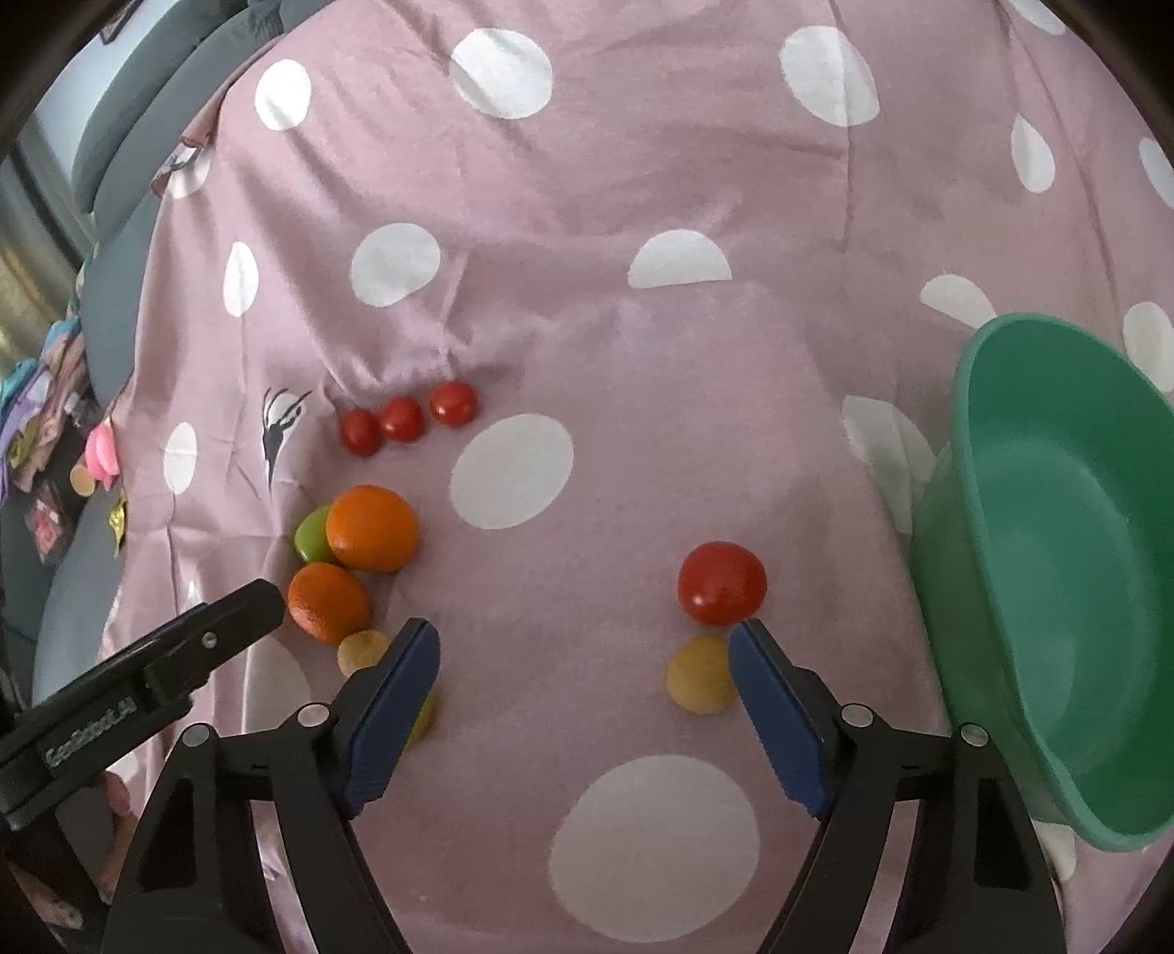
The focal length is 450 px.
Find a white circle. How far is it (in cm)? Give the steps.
Position in the image: (511, 472)
Edge pixels: (455, 509), (569, 433)
Size in the image = sqrt((569 - 455)**2 + (509 - 433)**2) = 137 px
Real size ~ 7.0 cm
Distance from the camera = focal length * real size / size in the image = 450 * 7.0 / 137 = 23.0 cm
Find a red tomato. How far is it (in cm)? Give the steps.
Position in the image: (723, 577)
Edge pixels: (722, 541), (722, 625)
Size in the image = 625 - 541 = 84 px
Real size ~ 2.9 cm
Distance from the camera = focal length * real size / size in the image = 450 * 2.9 / 84 = 15.5 cm
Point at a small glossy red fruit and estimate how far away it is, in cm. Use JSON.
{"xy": [401, 419], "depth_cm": 24.8}
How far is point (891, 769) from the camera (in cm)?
5.4
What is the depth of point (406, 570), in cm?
21.1
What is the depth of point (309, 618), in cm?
17.3
